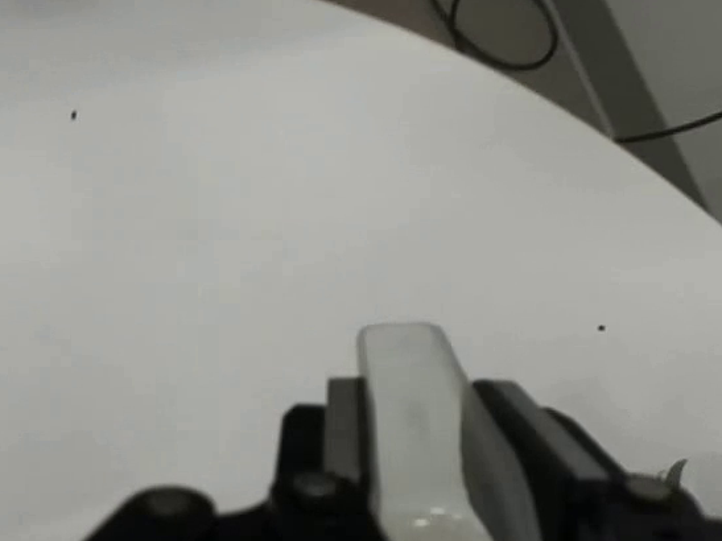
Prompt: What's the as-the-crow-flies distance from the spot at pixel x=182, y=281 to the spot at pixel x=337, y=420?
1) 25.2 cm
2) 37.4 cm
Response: 1

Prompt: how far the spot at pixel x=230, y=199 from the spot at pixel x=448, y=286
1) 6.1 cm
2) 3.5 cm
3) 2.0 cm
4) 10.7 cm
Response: 4

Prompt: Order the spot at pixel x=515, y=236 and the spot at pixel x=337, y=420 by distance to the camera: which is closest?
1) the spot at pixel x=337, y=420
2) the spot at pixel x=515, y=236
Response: 1

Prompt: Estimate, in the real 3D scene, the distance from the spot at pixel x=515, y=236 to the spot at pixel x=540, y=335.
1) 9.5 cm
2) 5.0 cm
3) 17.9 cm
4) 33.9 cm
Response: 2

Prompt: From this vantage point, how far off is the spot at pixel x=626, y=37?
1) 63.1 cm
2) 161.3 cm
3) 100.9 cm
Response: 2

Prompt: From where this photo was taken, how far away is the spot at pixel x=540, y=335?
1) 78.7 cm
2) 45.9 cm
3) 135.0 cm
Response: 2

